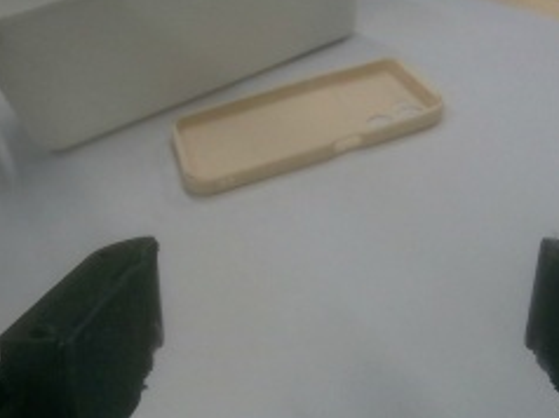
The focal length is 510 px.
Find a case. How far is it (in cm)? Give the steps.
Location: (308, 125)
Opposite edges: (176, 163), (425, 86)
Size in pixels = sqrt((425 - 176)**2 + (163 - 86)**2) = 261 px
Physical size ~ 17.1 cm
Distance = focal length * physical size / size in pixels = 510 * 17.1 / 261 = 33.4 cm
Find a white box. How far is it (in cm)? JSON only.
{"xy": [156, 34], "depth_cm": 32.9}
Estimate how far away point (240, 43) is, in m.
0.366
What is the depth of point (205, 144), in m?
0.333
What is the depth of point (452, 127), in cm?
31.7
